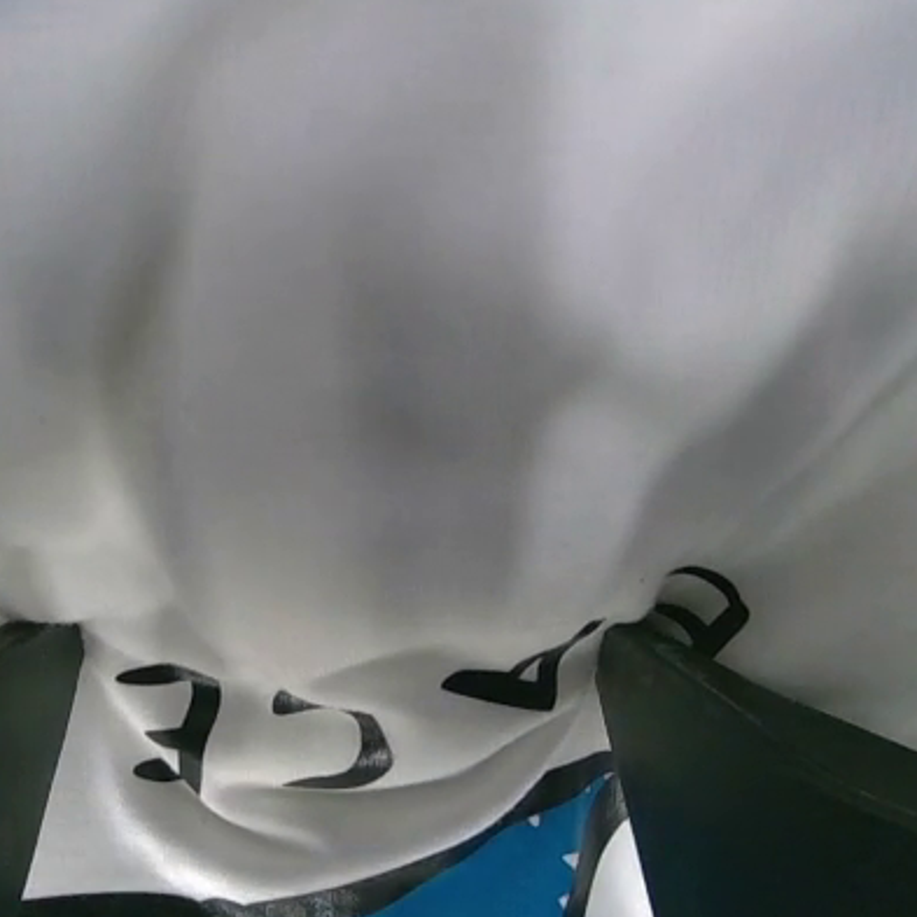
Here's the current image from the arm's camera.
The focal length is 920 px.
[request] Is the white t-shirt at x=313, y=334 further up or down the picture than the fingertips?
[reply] Up
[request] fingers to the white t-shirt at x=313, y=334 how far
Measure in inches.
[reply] Around 2.1 inches
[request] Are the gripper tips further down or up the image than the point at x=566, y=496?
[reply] Down
